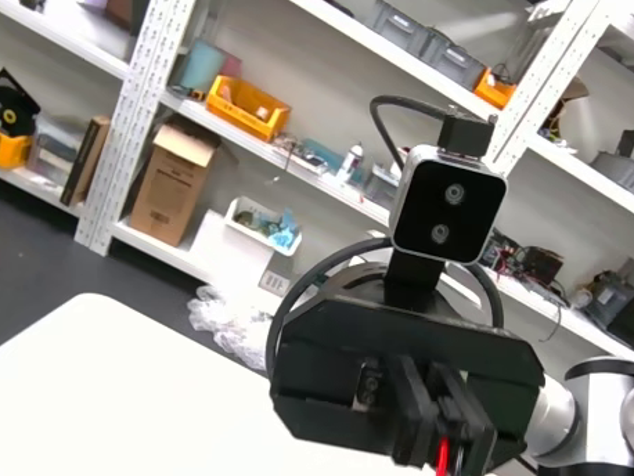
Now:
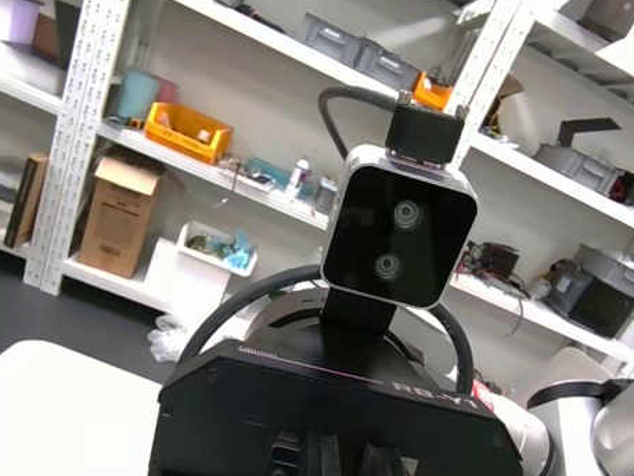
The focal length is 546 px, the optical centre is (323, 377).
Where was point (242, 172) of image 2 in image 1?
[297, 152]
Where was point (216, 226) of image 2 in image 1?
[264, 203]
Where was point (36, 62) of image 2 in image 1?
[108, 27]
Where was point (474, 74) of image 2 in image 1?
[540, 74]
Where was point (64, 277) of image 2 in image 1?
[113, 239]
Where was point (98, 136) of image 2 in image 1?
[160, 104]
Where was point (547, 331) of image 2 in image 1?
[583, 341]
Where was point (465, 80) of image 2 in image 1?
[530, 80]
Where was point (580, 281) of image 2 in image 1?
[623, 295]
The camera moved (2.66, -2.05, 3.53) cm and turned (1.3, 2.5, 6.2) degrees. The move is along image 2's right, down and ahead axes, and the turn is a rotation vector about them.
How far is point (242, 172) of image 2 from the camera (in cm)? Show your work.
Same point in image 1: (297, 152)
Lens distortion: small
Corrected for the turn = (297, 152) rotated by (-1.3, -2.5, -6.2) degrees = (250, 171)
Parallax in x = 250 - 242 = 8 px, too small to triangulate
Depth by eye: about 238.6 cm
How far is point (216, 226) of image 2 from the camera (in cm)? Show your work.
Same point in image 1: (264, 203)
Lens distortion: small
Corrected for the turn = (264, 203) rotated by (-1.3, -2.5, -6.2) degrees = (222, 224)
Parallax in x = 222 - 216 = 6 px, too small to triangulate
Depth by eye: about 258.5 cm
